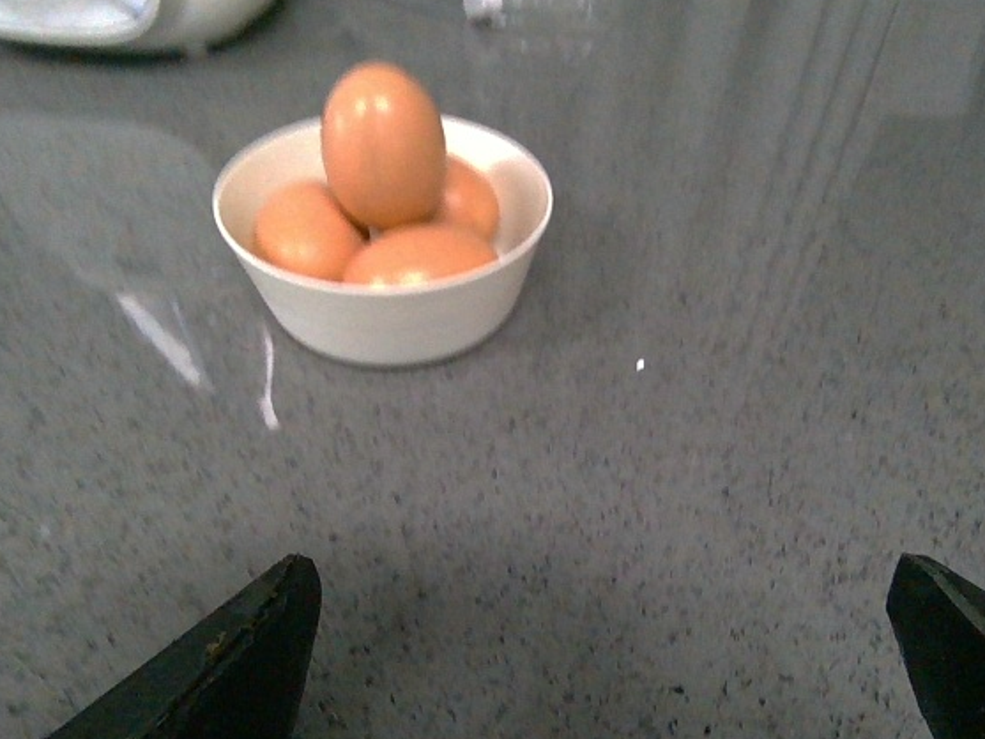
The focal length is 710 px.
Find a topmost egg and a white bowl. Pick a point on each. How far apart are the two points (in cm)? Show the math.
Topmost egg: pixel (381, 126), depth ≈ 22.6 cm
White bowl: pixel (381, 327), depth ≈ 23.1 cm
Offset across the image ≈ 6.5 cm
Depth offset = 23.1 - 22.6 = 0.5 cm
Total distance = √(offset across the image² + depth offset²) = √(6.5² + 0.5²) = 6.5 cm
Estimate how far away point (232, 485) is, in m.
0.218
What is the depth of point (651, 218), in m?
0.340
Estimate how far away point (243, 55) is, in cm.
43.1
